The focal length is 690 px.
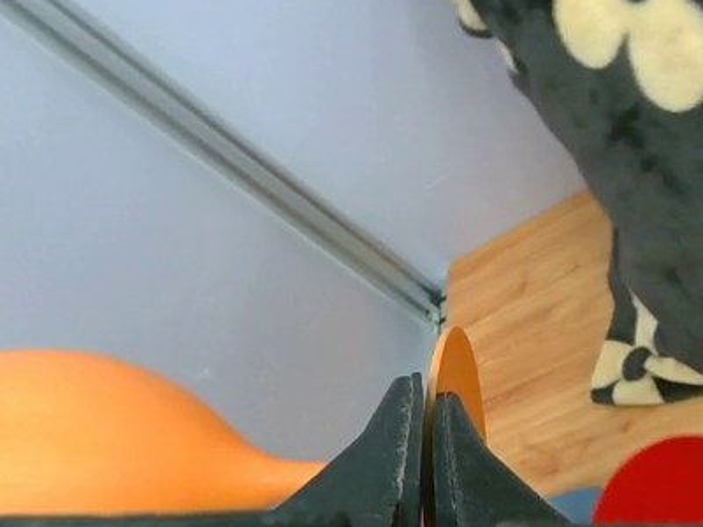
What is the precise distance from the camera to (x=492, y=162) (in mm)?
651

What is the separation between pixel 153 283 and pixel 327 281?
0.19m

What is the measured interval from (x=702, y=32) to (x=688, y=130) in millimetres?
45

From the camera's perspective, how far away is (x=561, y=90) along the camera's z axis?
1.201ft

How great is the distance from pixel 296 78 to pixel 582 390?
358 mm

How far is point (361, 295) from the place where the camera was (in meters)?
0.72

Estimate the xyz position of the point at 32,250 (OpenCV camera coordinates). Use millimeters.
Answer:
(-217, -8, 499)

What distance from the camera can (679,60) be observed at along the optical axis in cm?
29.8

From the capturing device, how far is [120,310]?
20.56 inches

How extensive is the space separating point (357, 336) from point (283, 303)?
90 mm

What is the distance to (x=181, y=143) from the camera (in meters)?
0.64

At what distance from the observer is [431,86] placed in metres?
0.60

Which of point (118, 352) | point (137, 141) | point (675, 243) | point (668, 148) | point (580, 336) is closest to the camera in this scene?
point (668, 148)

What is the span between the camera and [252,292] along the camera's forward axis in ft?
2.03

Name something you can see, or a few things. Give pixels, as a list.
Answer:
- red glass (695, 485)
- orange glass (18, 447)

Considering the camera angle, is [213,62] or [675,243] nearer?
[675,243]

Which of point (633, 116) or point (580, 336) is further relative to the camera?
point (580, 336)

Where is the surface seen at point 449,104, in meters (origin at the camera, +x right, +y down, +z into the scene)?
(0.087, -0.140, 0.612)
